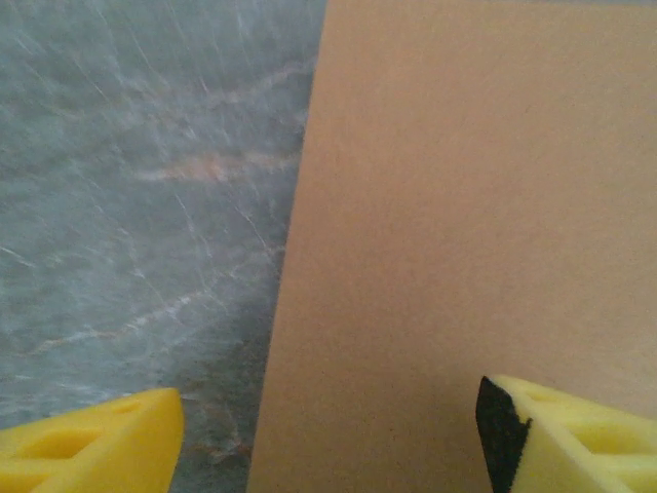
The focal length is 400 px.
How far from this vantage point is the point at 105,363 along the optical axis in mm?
137

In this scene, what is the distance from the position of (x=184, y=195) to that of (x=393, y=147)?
82 millimetres

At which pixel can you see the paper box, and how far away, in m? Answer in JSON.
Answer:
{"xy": [462, 226], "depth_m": 0.111}

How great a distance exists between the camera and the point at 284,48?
0.173 metres

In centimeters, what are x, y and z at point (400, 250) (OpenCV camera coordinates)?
(2.1, 0.1, 11.0)

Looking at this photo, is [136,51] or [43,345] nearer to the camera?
[43,345]

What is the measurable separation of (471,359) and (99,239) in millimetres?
130

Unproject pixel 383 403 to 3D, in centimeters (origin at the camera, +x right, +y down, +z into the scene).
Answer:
(1.5, 4.0, 10.4)

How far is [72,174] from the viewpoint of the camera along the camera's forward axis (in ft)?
0.485

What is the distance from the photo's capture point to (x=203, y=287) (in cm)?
14.8

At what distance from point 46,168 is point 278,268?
3.64 inches

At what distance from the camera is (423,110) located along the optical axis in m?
0.118

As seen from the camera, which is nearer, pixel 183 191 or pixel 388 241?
pixel 388 241

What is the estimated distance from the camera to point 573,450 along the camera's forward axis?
0.062m

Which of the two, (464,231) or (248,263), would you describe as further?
(248,263)

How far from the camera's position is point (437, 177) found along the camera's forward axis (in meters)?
0.114

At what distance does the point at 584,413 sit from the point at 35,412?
15.5 cm

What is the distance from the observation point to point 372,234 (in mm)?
111
